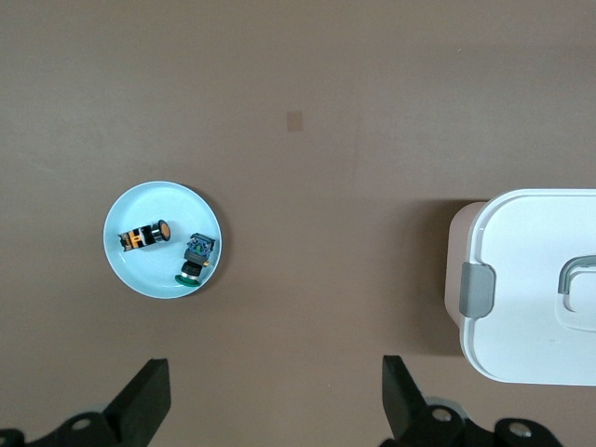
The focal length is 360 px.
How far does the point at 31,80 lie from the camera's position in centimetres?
54.9

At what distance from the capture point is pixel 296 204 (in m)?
0.57

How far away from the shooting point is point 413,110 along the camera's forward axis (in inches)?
21.46

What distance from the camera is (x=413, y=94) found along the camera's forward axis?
1.779ft

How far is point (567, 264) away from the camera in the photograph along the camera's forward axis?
418 mm

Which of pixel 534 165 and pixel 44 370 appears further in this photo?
pixel 44 370

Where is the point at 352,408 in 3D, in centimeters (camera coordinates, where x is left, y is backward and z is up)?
(-8.7, -60.5, -30.5)

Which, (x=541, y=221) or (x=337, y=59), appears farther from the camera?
(x=337, y=59)

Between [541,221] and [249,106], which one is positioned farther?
[249,106]

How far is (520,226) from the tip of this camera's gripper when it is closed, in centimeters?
36.6

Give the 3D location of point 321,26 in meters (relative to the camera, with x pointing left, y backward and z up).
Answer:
(-0.031, -0.533, 0.299)

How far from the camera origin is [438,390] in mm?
598

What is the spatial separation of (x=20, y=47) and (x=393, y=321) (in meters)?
0.72

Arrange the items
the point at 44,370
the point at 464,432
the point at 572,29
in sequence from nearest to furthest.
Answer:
the point at 464,432 < the point at 572,29 < the point at 44,370

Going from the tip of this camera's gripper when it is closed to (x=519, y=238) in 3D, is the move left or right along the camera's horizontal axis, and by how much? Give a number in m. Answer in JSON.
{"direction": "right", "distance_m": 0.262}

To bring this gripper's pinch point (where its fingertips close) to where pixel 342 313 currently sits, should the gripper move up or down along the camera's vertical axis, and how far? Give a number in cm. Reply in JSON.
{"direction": "down", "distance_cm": 7.7}

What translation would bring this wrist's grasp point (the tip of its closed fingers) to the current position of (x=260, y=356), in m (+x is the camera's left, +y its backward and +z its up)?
(0.057, -0.433, -0.151)

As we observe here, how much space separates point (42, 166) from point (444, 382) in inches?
29.10

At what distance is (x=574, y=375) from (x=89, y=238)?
70.5 centimetres

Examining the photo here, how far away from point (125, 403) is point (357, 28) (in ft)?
1.85

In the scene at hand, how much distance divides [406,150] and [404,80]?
4.08 inches

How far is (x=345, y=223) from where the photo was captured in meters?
0.57

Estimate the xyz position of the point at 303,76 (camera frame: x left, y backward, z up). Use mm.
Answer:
(-3, -542, 227)

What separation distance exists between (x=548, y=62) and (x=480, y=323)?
1.336 feet

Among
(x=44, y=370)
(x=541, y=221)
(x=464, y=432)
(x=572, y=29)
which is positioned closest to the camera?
(x=464, y=432)

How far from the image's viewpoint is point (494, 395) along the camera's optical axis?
59.6 centimetres

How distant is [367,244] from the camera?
0.57m
